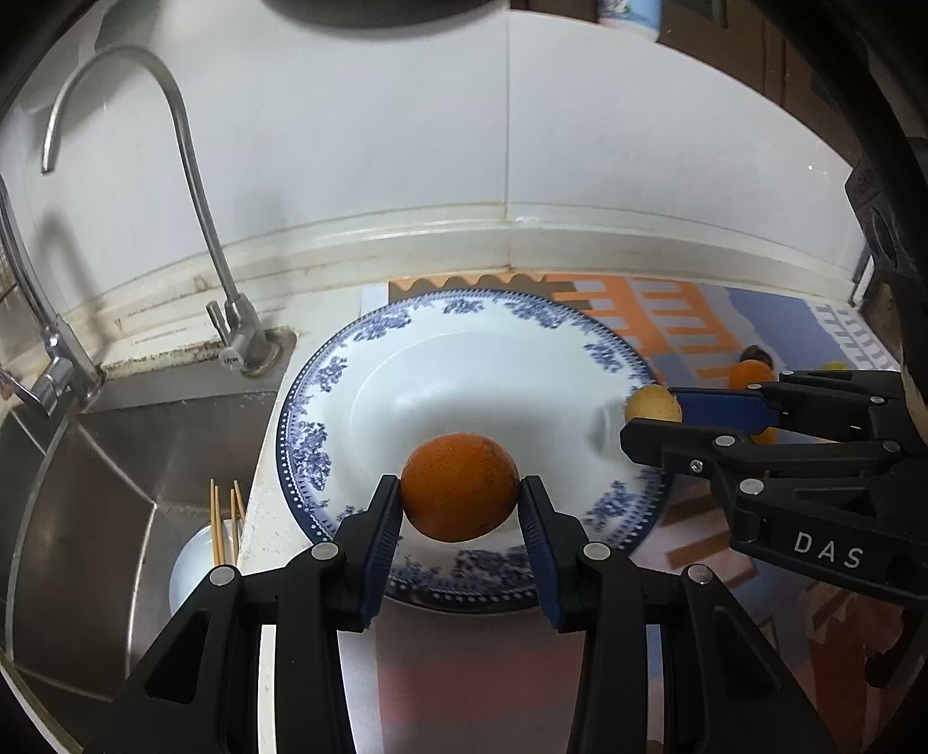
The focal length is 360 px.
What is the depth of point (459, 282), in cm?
28.4
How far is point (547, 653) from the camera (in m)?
0.11
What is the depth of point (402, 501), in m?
0.11
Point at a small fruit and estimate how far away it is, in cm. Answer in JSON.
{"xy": [459, 482], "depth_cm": 10.4}
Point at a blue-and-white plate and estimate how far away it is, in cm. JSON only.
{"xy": [520, 370], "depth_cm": 21.6}
